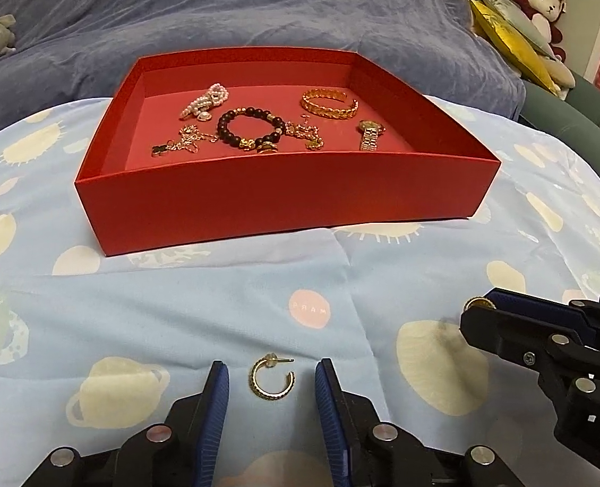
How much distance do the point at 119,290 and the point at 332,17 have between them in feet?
3.491

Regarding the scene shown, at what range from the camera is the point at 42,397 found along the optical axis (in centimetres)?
9.3

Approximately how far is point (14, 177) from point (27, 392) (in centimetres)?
20.0

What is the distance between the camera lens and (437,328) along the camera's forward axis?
14.9cm

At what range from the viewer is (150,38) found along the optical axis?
0.611 metres

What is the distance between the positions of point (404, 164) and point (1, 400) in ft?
0.738

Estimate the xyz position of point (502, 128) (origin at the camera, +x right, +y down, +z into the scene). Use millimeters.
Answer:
(308, -185, 413)

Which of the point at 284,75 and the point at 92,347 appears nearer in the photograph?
the point at 92,347

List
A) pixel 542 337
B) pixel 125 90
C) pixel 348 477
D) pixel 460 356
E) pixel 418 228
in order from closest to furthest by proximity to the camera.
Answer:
pixel 348 477 < pixel 542 337 < pixel 460 356 < pixel 418 228 < pixel 125 90

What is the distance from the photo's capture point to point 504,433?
11.3 cm

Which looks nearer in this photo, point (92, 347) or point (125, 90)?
point (92, 347)

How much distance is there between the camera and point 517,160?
335 mm

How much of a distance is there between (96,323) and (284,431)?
9.0 centimetres

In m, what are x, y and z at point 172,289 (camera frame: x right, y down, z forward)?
(-0.055, 0.019, 0.133)

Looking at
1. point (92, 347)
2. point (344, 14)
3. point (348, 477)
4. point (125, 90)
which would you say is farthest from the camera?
point (344, 14)

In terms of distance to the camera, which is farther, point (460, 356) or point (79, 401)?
point (460, 356)

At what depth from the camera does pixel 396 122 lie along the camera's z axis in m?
0.291

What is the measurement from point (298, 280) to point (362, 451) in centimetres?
9.0

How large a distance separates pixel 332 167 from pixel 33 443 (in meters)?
0.180

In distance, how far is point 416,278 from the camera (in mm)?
169

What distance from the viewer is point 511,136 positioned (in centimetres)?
40.0

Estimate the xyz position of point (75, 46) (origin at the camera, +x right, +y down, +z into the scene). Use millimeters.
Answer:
(-567, -557, 605)

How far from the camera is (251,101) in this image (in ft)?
0.999
